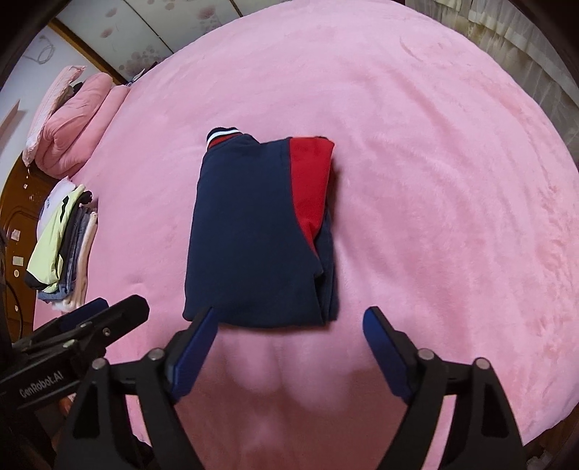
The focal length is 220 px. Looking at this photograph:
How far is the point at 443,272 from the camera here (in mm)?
154

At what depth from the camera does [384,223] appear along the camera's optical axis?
18.4 centimetres

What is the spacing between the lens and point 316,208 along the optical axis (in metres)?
0.19

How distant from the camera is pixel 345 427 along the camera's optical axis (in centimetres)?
14.6

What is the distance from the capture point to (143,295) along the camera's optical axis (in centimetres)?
26.4

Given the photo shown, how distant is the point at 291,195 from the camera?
0.650 feet

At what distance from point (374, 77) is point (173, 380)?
375 millimetres

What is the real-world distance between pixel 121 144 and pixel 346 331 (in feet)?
2.53

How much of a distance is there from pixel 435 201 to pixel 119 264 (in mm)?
463

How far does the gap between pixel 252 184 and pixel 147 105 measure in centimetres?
72.4

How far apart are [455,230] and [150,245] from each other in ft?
1.24

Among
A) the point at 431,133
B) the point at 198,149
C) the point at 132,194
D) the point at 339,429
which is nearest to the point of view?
the point at 339,429

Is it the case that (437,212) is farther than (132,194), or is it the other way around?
(132,194)

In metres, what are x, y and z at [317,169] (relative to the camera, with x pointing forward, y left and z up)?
(0.199, -0.025, 0.075)

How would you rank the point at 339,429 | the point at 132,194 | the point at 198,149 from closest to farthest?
the point at 339,429, the point at 198,149, the point at 132,194

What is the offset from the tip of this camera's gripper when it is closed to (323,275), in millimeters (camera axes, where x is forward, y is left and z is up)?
(55, -26, 14)

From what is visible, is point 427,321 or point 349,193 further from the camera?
point 349,193

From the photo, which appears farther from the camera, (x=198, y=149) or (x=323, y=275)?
(x=198, y=149)

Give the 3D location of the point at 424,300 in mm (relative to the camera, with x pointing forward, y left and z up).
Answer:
(156, -110, -43)

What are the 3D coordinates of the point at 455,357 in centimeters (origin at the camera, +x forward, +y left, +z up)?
(13.1, -13.9, -9.2)

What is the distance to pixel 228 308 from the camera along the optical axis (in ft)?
0.63

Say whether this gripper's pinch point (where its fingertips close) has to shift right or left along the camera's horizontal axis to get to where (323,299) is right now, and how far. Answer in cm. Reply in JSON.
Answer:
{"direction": "right", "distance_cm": 2.6}

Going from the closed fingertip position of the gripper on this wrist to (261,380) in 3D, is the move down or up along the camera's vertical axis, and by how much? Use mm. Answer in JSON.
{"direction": "down", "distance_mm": 89}

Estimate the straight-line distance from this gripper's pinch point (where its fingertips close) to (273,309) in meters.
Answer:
0.06

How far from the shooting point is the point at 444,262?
15.6 centimetres

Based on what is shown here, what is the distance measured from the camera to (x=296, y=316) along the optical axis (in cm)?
18.0
